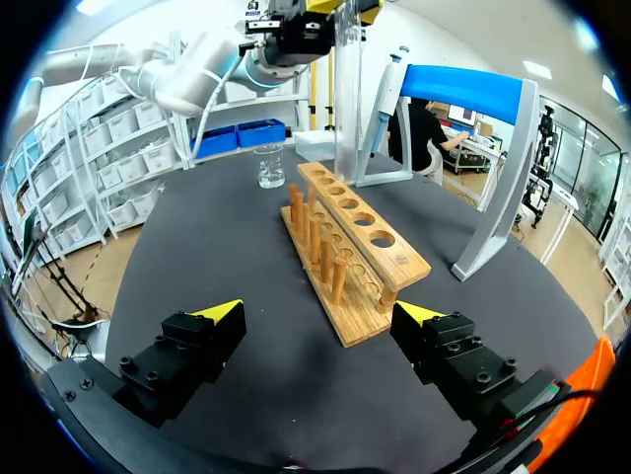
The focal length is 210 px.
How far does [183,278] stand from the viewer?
0.232 m

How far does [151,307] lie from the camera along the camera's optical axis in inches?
7.44

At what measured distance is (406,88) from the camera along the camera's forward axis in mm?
278

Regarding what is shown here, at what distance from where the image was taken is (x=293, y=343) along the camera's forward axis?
0.175 m

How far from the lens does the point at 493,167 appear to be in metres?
1.186

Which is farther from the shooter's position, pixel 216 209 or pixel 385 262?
pixel 216 209

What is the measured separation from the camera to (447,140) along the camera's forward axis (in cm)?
131.1

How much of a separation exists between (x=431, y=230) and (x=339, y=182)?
0.179 m

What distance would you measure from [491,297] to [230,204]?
0.467 metres

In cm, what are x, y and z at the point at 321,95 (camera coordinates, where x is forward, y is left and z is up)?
(200.3, -2.5, 152.8)

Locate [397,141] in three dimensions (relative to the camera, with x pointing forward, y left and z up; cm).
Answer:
(146.7, -62.0, 70.5)

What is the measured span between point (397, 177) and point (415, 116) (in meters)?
1.175

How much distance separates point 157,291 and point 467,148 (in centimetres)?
363.5

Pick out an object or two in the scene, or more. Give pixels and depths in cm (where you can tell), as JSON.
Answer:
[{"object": "pipette", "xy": [386, 94], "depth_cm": 28.7}, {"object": "stand", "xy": [463, 91], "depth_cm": 18.5}, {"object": "rack", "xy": [350, 261]}, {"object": "glass beaker", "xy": [271, 166]}, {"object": "held tube", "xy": [347, 94]}]

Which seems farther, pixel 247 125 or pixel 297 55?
pixel 247 125

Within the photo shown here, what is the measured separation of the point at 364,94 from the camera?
7.204 feet

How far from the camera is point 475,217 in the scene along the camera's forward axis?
0.339 meters

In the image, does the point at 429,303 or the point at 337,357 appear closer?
the point at 337,357
